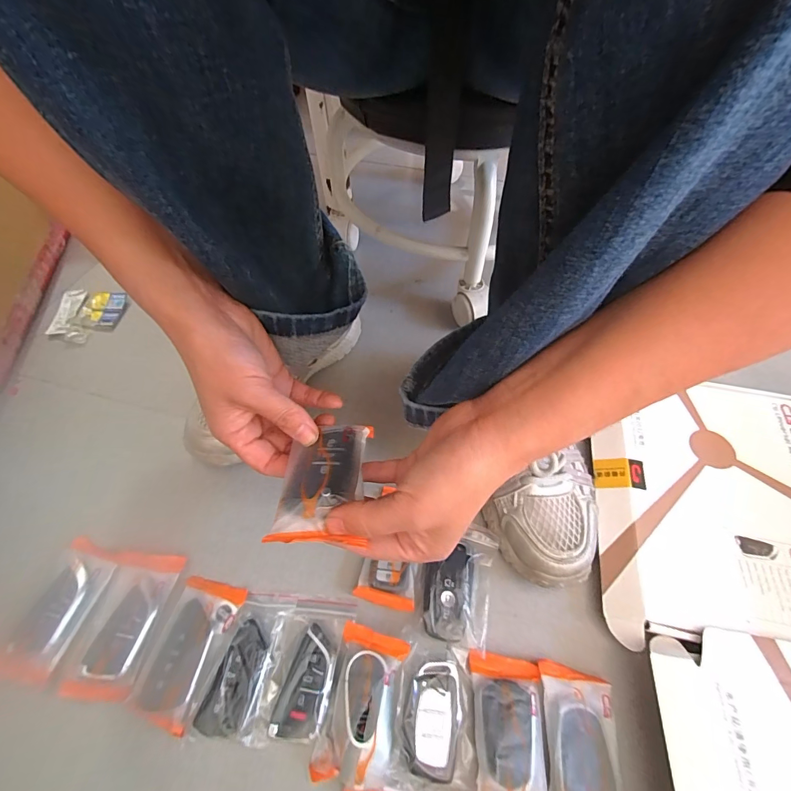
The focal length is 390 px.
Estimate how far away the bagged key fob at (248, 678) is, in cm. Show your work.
Opposite edges: (268, 594), (216, 738)
True span ≈ 11.9 cm
Apparent span = √((268 − 216)² + (738 − 594)²) = 153 px
Depth = focal length × true span ÷ apparent span = 390 × 11.9 ÷ 153 = 30.3 cm
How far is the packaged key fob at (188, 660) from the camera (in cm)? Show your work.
Opposite edges: (219, 581), (154, 724)
True span ≈ 12.4 cm
Apparent span = √((219 − 154)² + (724 − 581)²) = 157 px
Depth = focal length × true span ÷ apparent span = 390 × 12.4 ÷ 157 = 30.8 cm
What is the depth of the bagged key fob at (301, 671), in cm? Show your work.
Opposite edges: (325, 598), (281, 741)
True span ≈ 11.4 cm
Apparent span = √((325 − 281)² + (741 − 598)²) = 150 px
Depth = focal length × true span ÷ apparent span = 390 × 11.4 ÷ 150 = 29.6 cm
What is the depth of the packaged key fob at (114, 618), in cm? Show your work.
Opposite edges: (152, 553), (87, 701)
True span ≈ 13.2 cm
Apparent span = √((152 − 87)² + (701 − 553)²) = 162 px
Depth = focal length × true span ÷ apparent span = 390 × 13.2 ÷ 162 = 31.8 cm
